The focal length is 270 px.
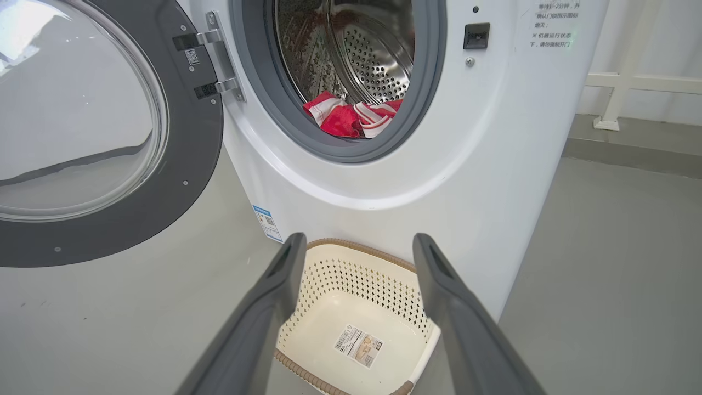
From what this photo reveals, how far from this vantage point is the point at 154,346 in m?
0.54

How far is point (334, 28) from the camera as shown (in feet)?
2.10

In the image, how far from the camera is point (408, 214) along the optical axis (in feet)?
1.32

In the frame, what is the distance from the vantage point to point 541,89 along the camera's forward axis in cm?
22.9

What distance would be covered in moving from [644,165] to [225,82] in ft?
3.77

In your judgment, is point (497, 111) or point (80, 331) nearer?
point (497, 111)

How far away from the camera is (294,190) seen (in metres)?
0.54

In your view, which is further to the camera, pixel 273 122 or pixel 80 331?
pixel 80 331

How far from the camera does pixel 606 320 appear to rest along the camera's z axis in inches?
17.95

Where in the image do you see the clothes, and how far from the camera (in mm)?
[345, 118], 478 mm

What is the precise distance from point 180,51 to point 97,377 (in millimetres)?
629

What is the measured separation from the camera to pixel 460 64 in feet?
0.89

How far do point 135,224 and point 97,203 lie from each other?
6.1 cm

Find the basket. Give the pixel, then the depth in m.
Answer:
(356,285), 0.555 m

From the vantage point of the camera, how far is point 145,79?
0.38 metres

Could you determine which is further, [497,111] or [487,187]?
[487,187]

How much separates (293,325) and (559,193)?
2.551 feet

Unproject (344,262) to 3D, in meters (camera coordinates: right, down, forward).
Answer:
(-0.012, 0.132, 0.543)

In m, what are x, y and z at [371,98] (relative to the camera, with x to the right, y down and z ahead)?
(0.055, -0.256, 0.691)
